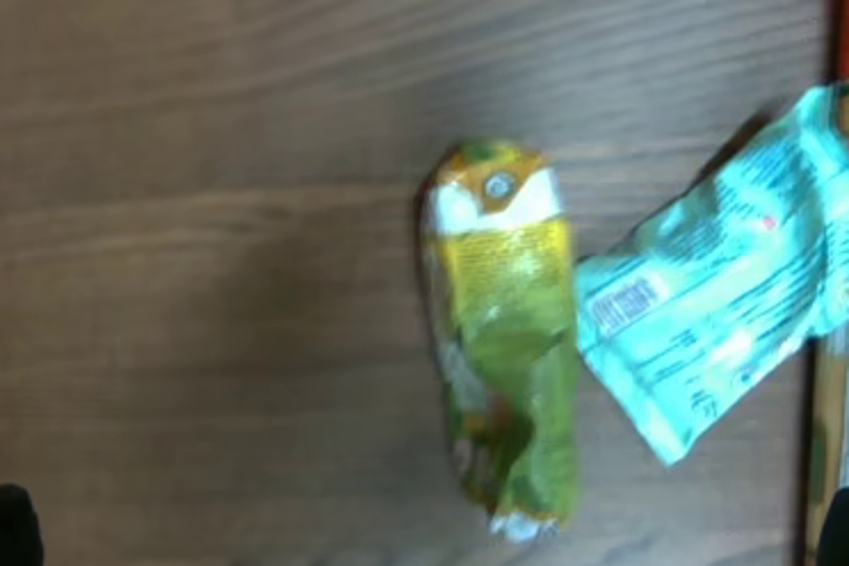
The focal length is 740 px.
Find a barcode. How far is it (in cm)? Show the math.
Pixel: (628, 302)
Opposite edges: (595, 323), (651, 287)
Apparent size = sqrt((651 - 595)**2 + (323 - 287)**2) = 67 px
True size ~ 2.5 cm
Depth = focal length * true size / apparent size = 740 * 2.5 / 67 = 27.6 cm
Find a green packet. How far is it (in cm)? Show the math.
Pixel: (496, 229)
Opposite edges: (491, 142), (513, 539)
Apparent size = sqrt((513 - 491)**2 + (539 - 142)**2) = 398 px
True size ~ 14.3 cm
Depth = focal length * true size / apparent size = 740 * 14.3 / 398 = 26.6 cm
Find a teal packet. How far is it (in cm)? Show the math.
Pixel: (765, 261)
Opposite edges: (686, 194), (791, 352)
Apparent size = sqrt((791 - 686)**2 + (352 - 194)**2) = 190 px
True size ~ 6.8 cm
Depth = focal length * true size / apparent size = 740 * 6.8 / 190 = 26.5 cm
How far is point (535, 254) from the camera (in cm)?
25.0
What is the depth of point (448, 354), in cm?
28.1
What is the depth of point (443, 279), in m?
0.260
